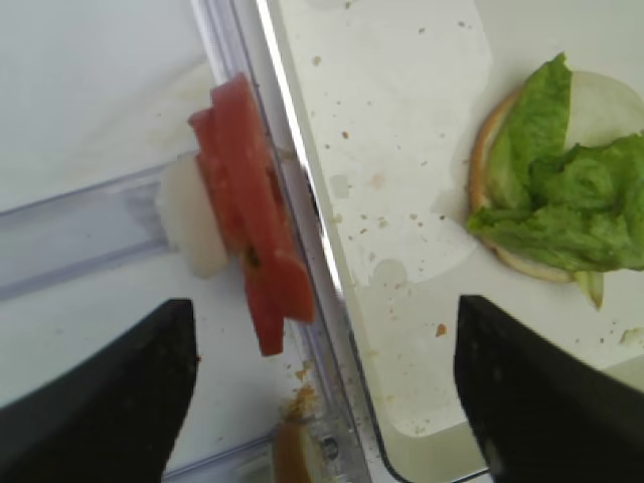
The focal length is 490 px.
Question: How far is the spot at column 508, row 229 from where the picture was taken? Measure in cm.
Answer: 20.3 centimetres

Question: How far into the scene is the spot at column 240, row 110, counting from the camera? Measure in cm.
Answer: 14.8 centimetres

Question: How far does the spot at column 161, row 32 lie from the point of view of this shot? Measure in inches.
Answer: 7.7 inches

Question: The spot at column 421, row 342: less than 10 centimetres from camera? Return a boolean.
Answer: false

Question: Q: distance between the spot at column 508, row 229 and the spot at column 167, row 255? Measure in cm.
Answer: 14.4 centimetres

